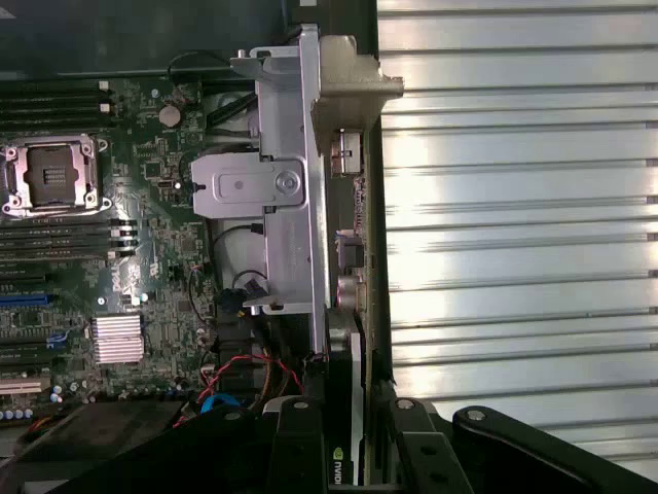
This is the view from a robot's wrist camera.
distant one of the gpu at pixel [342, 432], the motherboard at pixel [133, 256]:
the motherboard
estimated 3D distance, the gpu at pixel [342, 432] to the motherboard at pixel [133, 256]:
36.4 centimeters
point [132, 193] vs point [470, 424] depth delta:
32.6 centimeters
